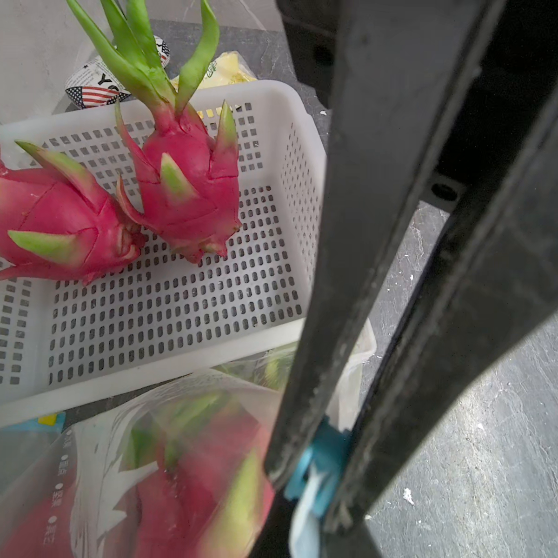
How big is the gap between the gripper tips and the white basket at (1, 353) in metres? 0.343 m
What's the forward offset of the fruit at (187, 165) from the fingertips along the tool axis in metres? 0.228 m
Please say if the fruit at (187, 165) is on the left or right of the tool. Left
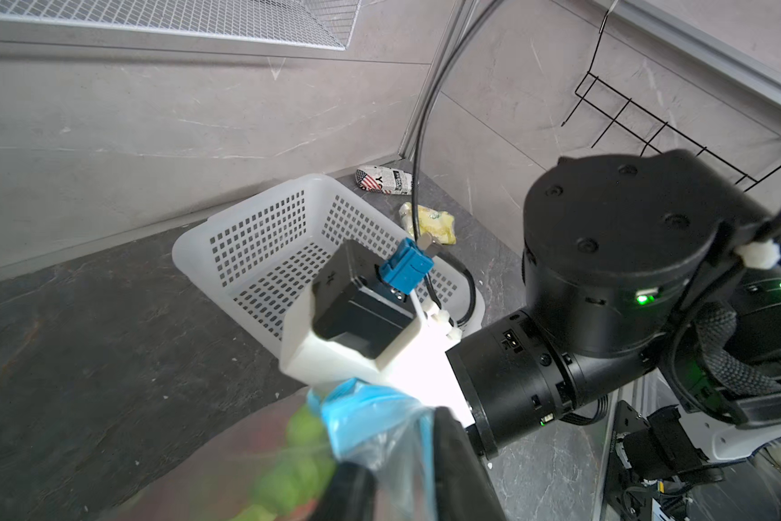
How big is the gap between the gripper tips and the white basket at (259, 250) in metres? 0.413 m
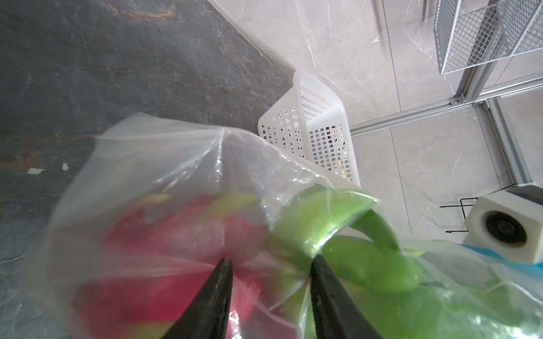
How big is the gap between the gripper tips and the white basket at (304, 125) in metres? 0.179 m
